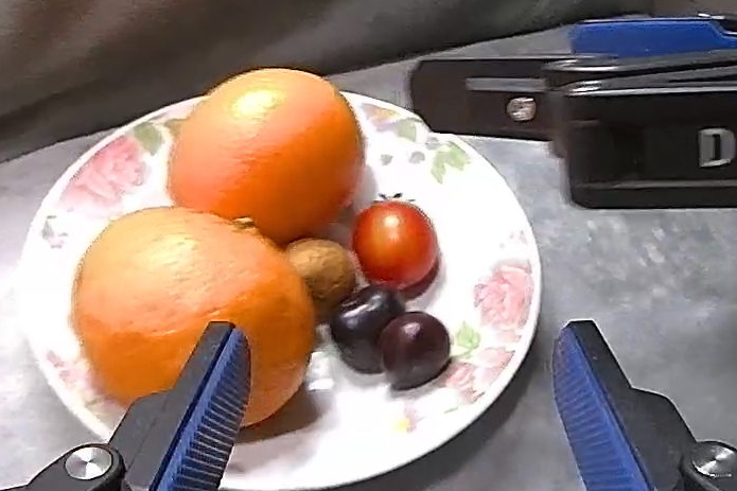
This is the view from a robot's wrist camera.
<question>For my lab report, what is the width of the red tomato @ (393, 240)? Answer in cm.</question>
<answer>2.9 cm</answer>
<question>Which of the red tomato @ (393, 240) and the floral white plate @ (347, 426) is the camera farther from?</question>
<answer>the red tomato</answer>
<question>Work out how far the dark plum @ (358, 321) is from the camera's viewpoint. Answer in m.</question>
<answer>0.202 m</answer>
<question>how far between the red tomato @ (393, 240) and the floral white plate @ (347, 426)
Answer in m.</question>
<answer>0.069 m</answer>
